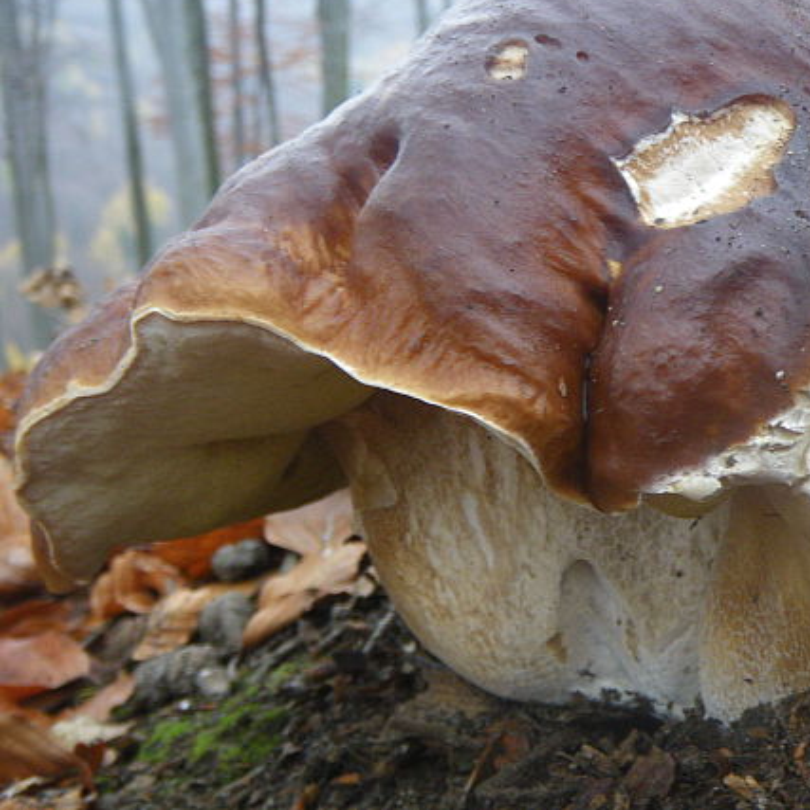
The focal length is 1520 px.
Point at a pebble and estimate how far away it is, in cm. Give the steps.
Position in the image: (179, 676)
Edge pixels: (135, 689), (219, 662)
Apparent span = sqrt((219 - 135)^2 + (689 - 662)^2) = 88 px
Physical span: about 2.7 cm
Depth = focal length * physical span / apparent span = 1520 * 2.7 / 88 = 46.6 cm
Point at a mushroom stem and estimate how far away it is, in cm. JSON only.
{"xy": [651, 583], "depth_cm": 34.1}
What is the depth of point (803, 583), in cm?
32.0
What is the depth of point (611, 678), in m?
0.359
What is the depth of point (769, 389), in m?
0.276
